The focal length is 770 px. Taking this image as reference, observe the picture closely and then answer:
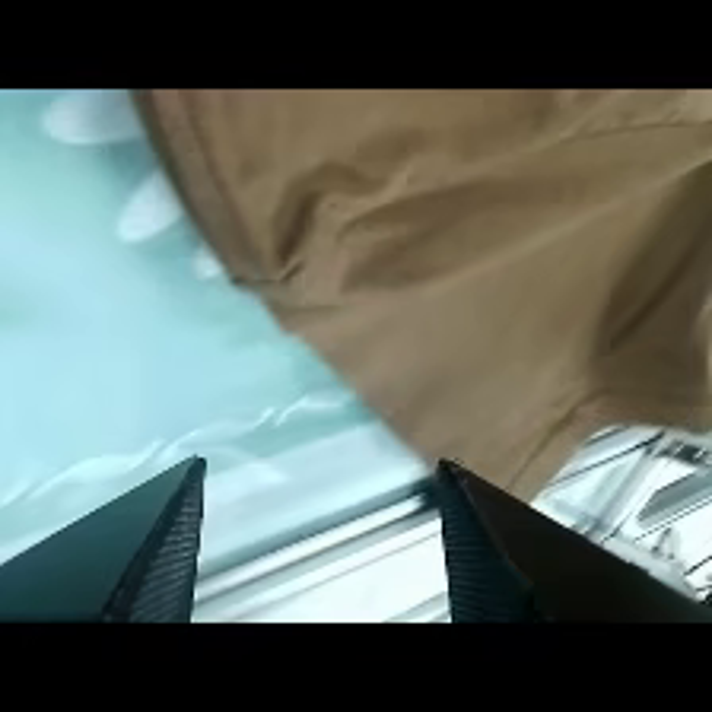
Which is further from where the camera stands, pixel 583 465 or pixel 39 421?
pixel 583 465

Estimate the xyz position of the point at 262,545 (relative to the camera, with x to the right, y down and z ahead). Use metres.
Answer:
(-0.027, 0.070, 0.300)

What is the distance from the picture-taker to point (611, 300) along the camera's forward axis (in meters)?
0.331

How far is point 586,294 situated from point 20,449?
0.225m

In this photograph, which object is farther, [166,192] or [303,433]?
[303,433]

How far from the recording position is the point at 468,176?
0.220 metres

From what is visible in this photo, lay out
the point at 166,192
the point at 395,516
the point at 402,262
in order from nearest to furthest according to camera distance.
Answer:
1. the point at 166,192
2. the point at 402,262
3. the point at 395,516

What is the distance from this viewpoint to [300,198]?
19.1 centimetres

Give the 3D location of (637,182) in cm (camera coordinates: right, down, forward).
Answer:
(10.5, -6.4, 26.2)

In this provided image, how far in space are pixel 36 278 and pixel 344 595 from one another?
0.258 metres

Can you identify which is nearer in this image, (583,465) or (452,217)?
(452,217)

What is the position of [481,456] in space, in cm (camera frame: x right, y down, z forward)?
(6.9, 4.1, 35.2)

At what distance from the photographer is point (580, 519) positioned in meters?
0.492

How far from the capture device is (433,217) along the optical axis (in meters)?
0.229

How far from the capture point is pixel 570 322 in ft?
1.055

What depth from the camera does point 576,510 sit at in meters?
0.477

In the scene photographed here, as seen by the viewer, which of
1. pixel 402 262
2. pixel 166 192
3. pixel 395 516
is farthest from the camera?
pixel 395 516

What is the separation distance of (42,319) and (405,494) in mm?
200

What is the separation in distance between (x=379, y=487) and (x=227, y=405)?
10.9cm

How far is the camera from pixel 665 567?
26.31 inches

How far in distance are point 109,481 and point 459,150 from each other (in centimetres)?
13.8

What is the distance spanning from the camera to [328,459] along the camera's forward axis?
0.283 m

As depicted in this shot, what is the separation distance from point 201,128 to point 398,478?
196 millimetres
